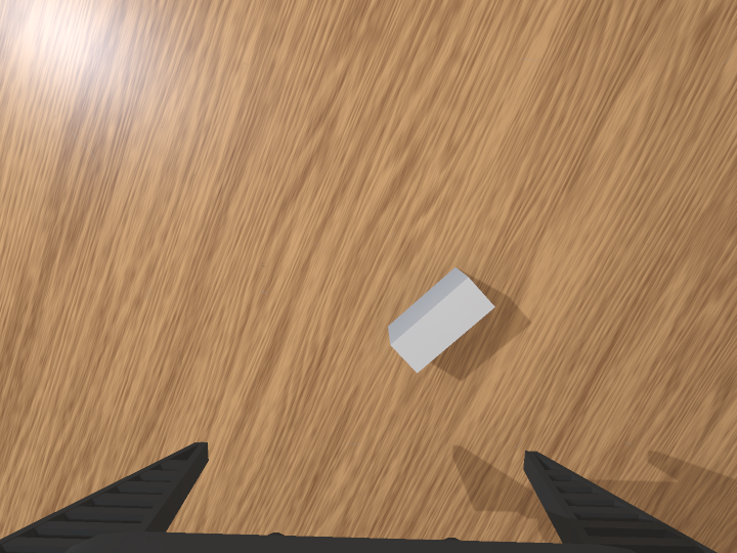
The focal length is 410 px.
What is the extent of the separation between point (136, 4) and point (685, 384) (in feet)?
1.260

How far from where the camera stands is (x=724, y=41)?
0.719 ft

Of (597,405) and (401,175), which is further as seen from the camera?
(597,405)

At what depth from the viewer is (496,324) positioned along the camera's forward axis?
248 millimetres

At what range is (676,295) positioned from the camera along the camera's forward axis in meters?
0.244

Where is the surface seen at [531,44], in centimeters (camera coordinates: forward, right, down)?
(22.0, 8.8, -12.4)

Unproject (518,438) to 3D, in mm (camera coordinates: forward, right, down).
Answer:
(261, 95, 103)

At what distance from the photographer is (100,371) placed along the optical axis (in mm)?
255

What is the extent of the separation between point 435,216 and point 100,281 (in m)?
0.202

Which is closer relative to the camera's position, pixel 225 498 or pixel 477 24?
pixel 477 24

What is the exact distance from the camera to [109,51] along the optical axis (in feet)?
0.730

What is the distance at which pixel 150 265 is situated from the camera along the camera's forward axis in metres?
0.243

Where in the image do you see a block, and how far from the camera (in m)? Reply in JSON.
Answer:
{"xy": [438, 318], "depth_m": 0.213}

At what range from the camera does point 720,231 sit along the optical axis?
237 mm

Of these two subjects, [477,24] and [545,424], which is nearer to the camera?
[477,24]

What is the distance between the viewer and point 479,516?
0.889 feet

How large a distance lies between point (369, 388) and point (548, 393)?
0.111 m

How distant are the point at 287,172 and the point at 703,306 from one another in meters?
0.258
